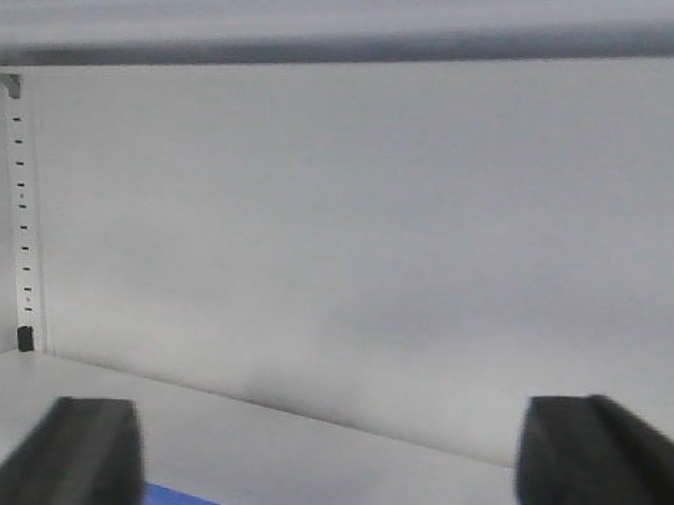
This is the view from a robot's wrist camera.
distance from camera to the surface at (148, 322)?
About 61.6 cm

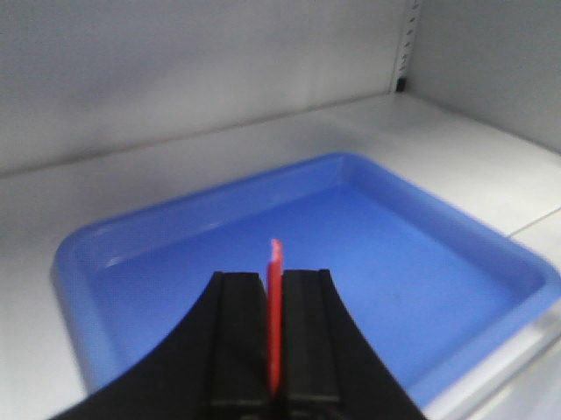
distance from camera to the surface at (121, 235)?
About 35.9 cm

